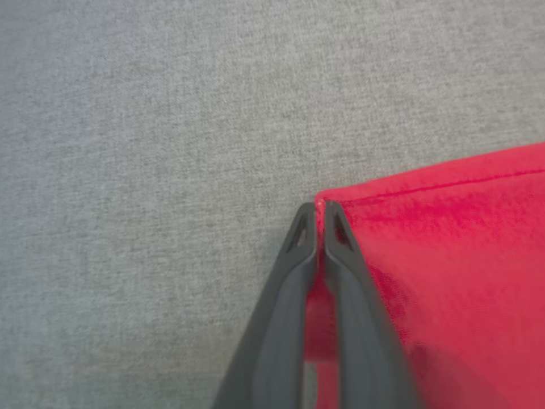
The estimated depth of point (118, 241) from the camera is 112 mm.
Point (411, 182) sits 92 mm from the camera.
The camera is separated from point (380, 148) by 97 mm.
Straight-line distance, point (238, 182) to point (118, 241): 51 mm.
The range from the camera to point (407, 30) is 101 mm.
The real-world distance between point (380, 148) and point (327, 78) is approximately 35 mm.
